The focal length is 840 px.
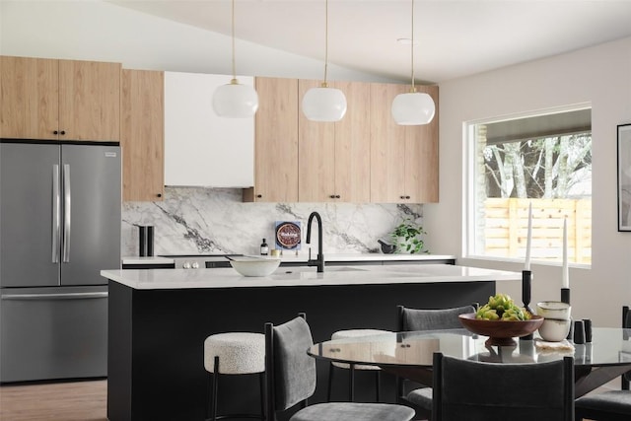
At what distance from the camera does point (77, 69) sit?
6324 mm

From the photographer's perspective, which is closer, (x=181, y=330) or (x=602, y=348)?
(x=602, y=348)

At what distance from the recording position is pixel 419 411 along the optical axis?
4879mm

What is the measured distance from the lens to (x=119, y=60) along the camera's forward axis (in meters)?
6.99

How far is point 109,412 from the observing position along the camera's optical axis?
16.2 ft

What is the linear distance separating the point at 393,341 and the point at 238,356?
105cm

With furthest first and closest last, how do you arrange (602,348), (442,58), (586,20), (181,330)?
(442,58) → (586,20) → (181,330) → (602,348)

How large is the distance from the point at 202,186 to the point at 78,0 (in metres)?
1.82

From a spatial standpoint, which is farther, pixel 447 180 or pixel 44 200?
pixel 447 180

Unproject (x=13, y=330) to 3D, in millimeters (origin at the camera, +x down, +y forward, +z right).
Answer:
(860, 6031, -2161)

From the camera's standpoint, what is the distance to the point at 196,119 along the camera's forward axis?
6859 millimetres

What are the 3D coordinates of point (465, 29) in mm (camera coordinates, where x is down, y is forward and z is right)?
(-1297, 6031, 1075)

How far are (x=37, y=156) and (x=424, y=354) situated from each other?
4.07 metres

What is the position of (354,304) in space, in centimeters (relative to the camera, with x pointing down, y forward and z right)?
(54, 488, 23)

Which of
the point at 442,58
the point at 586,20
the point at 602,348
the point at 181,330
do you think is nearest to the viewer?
the point at 602,348

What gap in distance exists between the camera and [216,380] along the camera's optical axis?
4137 millimetres

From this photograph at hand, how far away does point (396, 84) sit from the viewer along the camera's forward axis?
765 centimetres

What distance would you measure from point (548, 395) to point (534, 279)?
4.05 meters

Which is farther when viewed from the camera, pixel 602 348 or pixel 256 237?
pixel 256 237

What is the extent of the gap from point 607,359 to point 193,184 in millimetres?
4570

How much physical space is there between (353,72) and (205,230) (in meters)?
1.99

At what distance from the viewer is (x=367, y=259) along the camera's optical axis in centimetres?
712

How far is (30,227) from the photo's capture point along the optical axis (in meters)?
6.07
